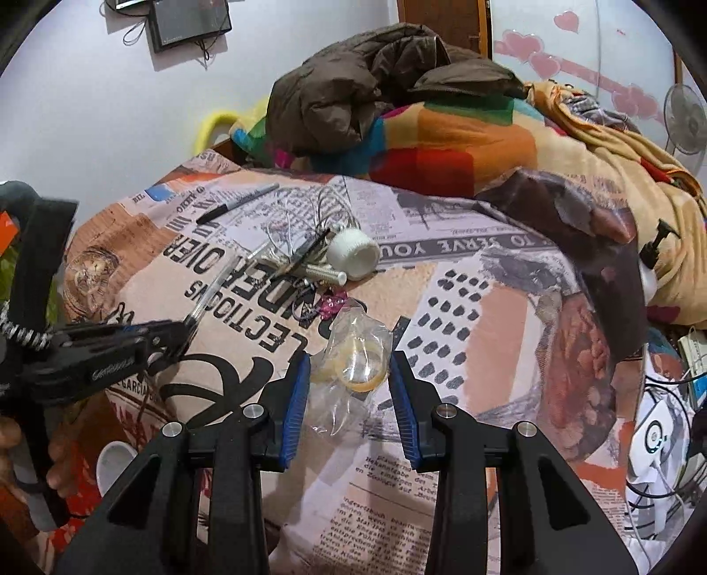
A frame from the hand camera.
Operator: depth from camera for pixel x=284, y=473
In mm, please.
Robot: 135
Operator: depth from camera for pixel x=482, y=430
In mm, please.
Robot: 70
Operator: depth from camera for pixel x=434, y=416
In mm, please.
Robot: 76
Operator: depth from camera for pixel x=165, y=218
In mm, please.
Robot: 383
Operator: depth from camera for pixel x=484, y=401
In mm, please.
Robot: 147
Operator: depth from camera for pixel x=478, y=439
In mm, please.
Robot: 63
